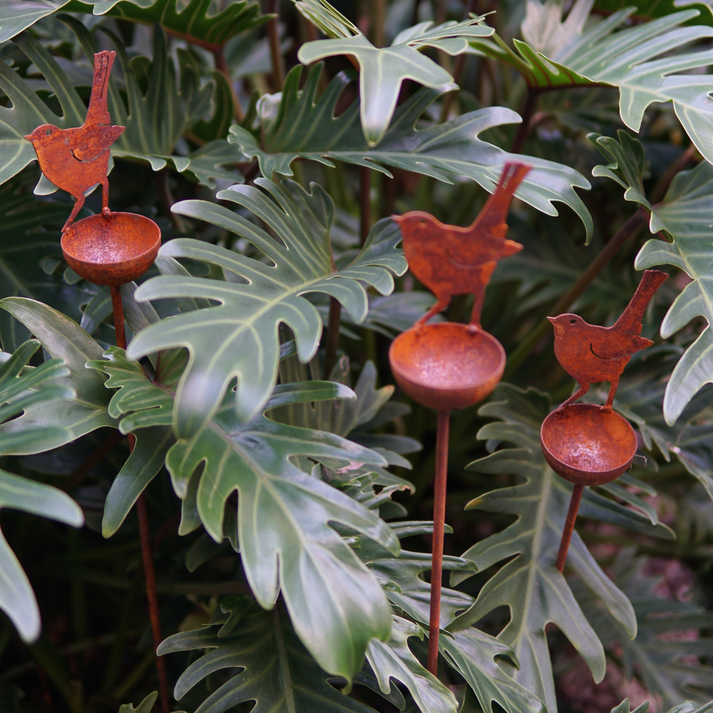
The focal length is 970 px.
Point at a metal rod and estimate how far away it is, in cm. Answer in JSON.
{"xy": [437, 541], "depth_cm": 71.0}
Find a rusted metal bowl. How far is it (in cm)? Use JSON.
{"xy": [447, 364], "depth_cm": 66.3}
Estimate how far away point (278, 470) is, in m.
0.719
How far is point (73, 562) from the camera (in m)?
1.152
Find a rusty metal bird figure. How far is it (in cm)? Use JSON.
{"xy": [81, 145], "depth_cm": 77.1}
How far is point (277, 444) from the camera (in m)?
0.744
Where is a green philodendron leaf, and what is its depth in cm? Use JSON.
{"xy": [402, 143], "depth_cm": 96.5}
